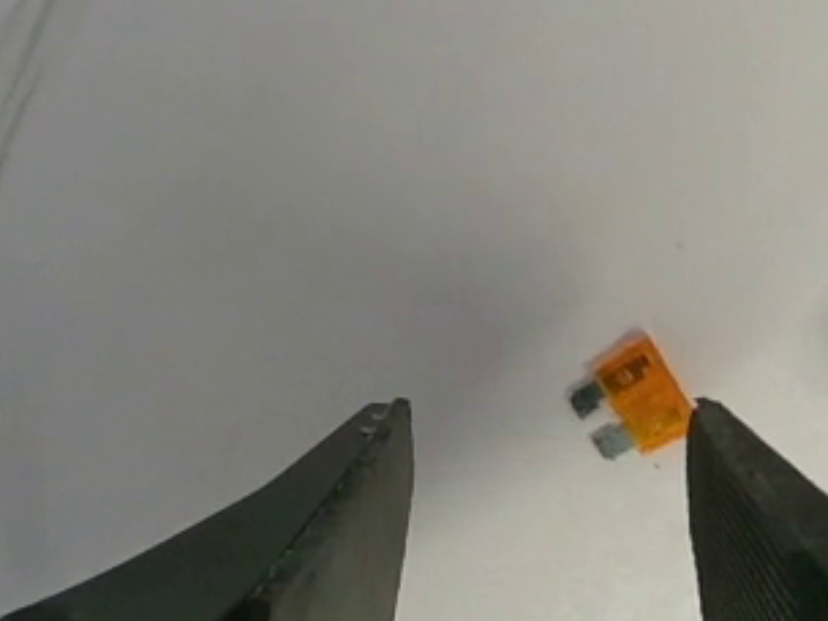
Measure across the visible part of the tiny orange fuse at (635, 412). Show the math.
Actual span ≈ 1.9 cm
Endpoints: (602, 357), (657, 447)
Span in pixels = √((657 − 602)² + (447 − 357)²) = 105 px
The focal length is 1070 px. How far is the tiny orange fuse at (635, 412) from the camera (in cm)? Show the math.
Depth = focal length × actual span / span in pixels = 1070 × 1.9 / 105 = 19.4 cm
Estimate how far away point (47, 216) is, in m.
0.192
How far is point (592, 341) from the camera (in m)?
0.191
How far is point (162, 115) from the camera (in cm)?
19.0
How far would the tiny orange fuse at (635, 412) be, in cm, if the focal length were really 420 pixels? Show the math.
Depth = focal length × actual span / span in pixels = 420 × 1.9 / 105 = 7.6 cm
